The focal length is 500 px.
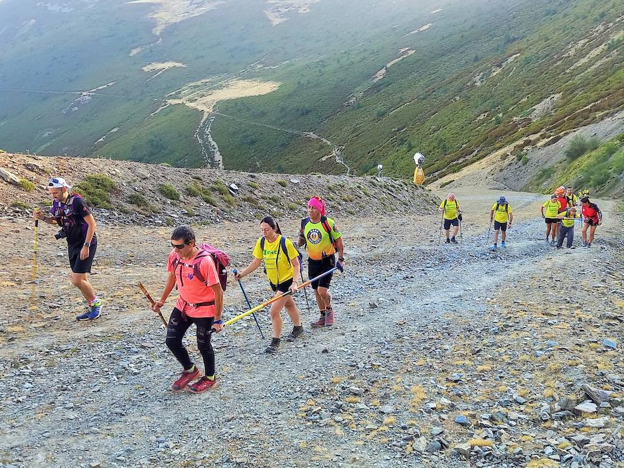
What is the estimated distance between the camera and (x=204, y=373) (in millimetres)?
7181

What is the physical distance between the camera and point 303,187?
87.0 ft

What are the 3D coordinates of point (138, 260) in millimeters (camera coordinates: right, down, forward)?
(-4858, 743, 14563)

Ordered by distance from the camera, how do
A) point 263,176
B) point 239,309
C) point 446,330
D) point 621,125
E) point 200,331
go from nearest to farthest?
point 200,331 < point 446,330 < point 239,309 < point 263,176 < point 621,125

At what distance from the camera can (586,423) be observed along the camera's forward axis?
579 centimetres

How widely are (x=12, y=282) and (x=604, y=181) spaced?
3301 centimetres

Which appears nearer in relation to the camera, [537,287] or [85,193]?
[537,287]

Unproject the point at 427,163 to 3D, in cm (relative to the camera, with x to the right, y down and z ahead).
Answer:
(1467, -893, 6261)

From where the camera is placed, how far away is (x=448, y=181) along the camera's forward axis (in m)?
51.7

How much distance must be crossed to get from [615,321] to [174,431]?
7.84 m

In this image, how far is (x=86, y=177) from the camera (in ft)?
63.3

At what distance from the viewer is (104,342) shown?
8709 mm

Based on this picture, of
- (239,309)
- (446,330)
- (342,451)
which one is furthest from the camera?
(239,309)

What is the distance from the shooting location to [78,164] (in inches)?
797

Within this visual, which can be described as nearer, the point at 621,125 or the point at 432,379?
the point at 432,379

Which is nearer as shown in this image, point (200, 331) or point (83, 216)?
point (200, 331)

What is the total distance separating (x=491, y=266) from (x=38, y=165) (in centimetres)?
1626

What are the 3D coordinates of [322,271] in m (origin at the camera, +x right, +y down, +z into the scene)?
(0.22, 0.70, 9.46)

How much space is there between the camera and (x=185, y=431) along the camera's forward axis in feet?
19.8

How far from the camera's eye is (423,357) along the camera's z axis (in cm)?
807

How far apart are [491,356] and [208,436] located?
14.9ft

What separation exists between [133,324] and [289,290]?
10.7 feet

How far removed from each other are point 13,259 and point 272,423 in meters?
9.76
